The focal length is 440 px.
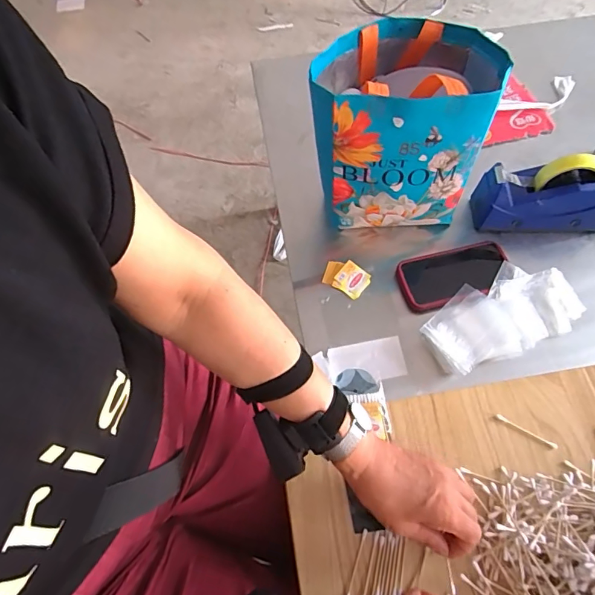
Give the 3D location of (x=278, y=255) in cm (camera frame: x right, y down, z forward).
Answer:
(-5.2, -11.9, 125.0)

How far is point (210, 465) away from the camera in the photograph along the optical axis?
1.626 feet

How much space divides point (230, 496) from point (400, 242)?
474mm

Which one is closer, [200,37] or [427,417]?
[427,417]

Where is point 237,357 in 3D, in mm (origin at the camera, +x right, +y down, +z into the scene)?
(-53, 54, 393)

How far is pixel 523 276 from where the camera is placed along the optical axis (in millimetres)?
659

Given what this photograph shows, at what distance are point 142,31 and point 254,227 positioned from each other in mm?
1075

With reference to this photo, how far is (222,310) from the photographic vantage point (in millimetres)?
378

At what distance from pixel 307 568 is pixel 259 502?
0.084 m

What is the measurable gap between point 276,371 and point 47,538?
196 mm

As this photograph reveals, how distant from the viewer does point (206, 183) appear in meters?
1.421

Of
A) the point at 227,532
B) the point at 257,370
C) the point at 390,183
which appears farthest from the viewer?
the point at 390,183

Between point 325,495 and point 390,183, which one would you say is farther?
point 390,183

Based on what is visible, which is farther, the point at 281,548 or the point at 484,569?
the point at 281,548

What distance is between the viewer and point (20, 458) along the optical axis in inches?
9.00

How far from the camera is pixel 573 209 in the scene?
25.65 inches

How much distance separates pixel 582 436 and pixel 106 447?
51.6 centimetres

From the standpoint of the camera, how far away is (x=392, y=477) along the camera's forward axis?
1.346ft

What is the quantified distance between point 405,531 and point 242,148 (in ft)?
4.247

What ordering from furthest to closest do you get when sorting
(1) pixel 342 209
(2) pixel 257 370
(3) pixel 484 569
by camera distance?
(1) pixel 342 209 → (3) pixel 484 569 → (2) pixel 257 370

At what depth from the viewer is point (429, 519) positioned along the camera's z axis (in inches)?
15.82

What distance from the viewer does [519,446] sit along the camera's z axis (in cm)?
51.0

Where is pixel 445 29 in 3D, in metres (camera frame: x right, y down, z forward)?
(0.196, -0.355, 0.569)
